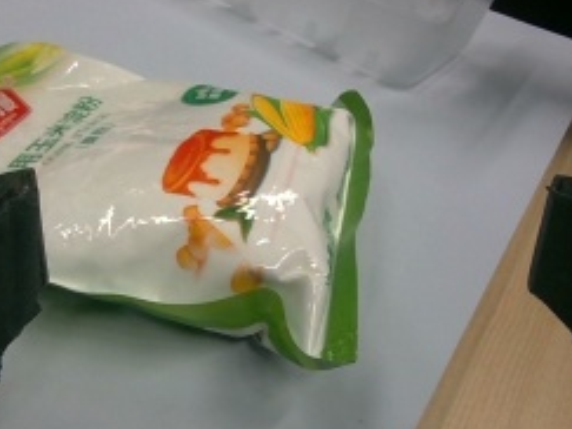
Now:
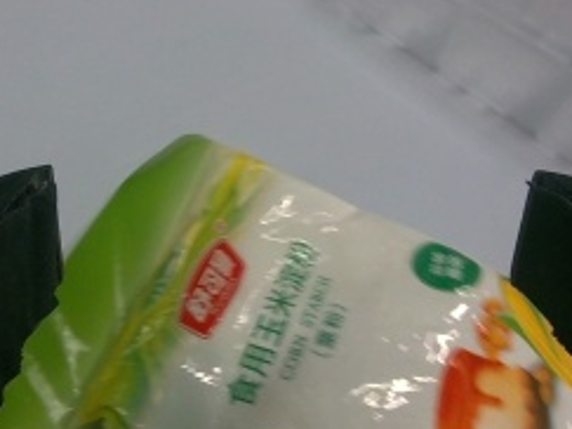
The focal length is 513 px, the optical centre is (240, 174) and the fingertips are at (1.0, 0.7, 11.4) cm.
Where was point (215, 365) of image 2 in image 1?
out of view
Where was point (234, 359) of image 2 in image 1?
[4, 163]
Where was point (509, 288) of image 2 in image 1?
[258, 98]
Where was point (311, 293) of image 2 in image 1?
[88, 122]
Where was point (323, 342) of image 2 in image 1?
[86, 142]
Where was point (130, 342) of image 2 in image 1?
out of view
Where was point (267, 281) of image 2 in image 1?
[50, 119]
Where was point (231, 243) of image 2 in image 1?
[19, 94]
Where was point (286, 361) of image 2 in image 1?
[49, 157]
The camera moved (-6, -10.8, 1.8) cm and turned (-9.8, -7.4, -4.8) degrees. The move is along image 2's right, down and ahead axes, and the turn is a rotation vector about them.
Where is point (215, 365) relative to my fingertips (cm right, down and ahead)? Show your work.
Same point in image 1: out of view, so can't triangulate
Depth: about 17.5 cm
Right of the camera = (x - centre x) * depth / focal length = (215 - 240) * 17.5 / 513 = -0.9 cm
Down from the camera = (y - centre y) * depth / focal length = (365 - 174) * 17.5 / 513 = 6.5 cm
Offset = (right, down, depth) - fingertips = (-0.9, 6.5, 17.5) - (1.0, 0.7, 11.4) = (-1.9, 5.8, 6.1) cm
Would the fingertips close on that exact spot? no
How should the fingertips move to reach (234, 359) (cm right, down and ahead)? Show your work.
Same point in image 1: (4, 163)
Lens distortion: small
Without the rotation = (4, 163) rotated by (9.8, 7.4, 4.8) degrees = (82, 60)
Disparity in y = 60 - 359 = -299 px
Pixels from centre = 60 - 174 = -114 px
Depth = (focal length * move down - pixels from centre * move ahead) / disparity = (513 * (-10.8) - (-114) * 1.8) / (-299) = (-5540.4 - (-205.2)) / (-299) = -5335.2 / (-299) = 17.8 cm
Right of the camera = (x - centre x) * depth / focal length = (234 - 240) * 17.8 / 513 = -0.2 cm
Down from the camera = (y - centre y) * depth / focal length = (359 - 174) * 17.8 / 513 = 6.4 cm
Offset = (right, down, depth) - fingertips = (-0.2, 6.4, 17.8) - (1.0, 0.7, 11.4) = (-1.2, 5.7, 6.4) cm
Would the fingertips close on that exact spot? no
